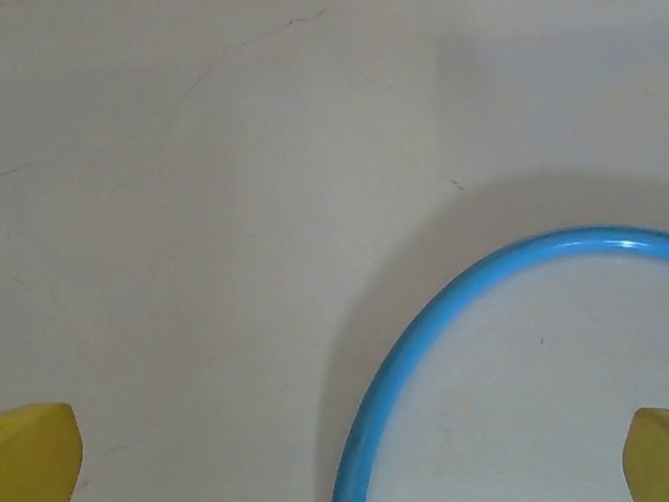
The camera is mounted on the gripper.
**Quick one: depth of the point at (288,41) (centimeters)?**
about 28.1 cm

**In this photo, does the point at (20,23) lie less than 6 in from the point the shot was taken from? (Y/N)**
N

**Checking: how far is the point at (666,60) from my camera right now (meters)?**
about 0.234 m

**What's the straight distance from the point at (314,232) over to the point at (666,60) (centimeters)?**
about 17.3 cm

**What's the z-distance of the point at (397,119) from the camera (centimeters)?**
about 23.3 cm

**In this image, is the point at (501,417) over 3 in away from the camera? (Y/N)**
Y

